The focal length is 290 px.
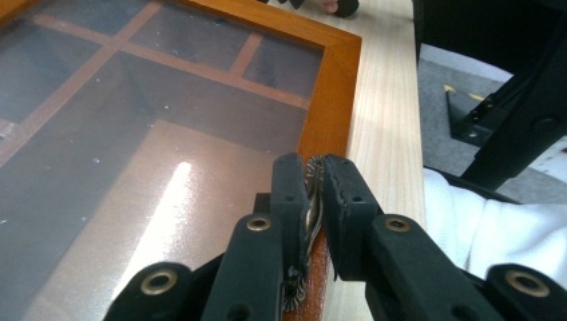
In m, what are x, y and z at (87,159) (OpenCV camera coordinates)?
(-0.105, -0.001, 0.154)

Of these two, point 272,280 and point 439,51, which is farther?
point 439,51

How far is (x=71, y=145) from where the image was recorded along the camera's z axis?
0.514 feet

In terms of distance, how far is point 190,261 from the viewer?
0.431ft

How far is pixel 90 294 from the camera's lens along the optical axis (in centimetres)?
12.5

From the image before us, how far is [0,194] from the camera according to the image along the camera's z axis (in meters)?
0.12

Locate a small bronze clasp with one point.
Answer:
(312, 194)

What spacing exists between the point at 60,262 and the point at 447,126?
1495 millimetres

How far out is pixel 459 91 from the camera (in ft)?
4.85

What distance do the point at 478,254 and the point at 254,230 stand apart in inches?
10.87

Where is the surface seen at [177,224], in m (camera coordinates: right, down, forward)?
(-0.055, 0.033, 0.150)

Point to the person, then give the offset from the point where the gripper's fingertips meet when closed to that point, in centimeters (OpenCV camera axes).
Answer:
(488, 226), offset (18.9, 5.7, 16.6)

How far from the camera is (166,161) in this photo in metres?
0.17

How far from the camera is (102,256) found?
5.23 inches

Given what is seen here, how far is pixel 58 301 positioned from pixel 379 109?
0.782ft

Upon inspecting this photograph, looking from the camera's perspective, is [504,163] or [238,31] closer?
[238,31]

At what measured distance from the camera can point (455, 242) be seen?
0.26m

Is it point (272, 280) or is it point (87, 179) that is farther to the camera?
point (87, 179)

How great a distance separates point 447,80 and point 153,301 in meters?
1.78
